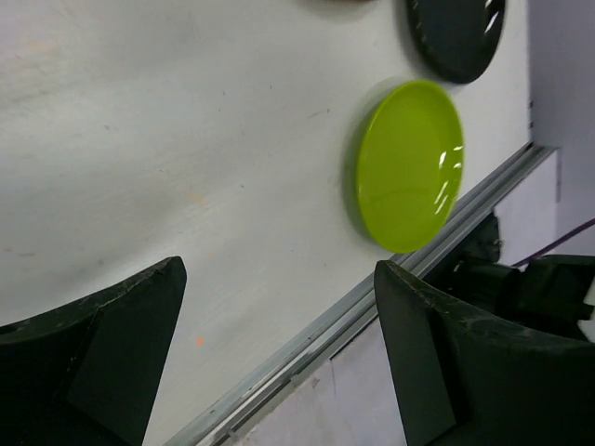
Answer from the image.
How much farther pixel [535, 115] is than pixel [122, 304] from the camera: 42.5 centimetres.
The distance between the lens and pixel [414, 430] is 10.4 centimetres.
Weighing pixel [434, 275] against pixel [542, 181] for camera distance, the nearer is pixel [434, 275].
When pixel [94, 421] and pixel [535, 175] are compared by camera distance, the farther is pixel [535, 175].
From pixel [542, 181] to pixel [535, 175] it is 3.0 centimetres.
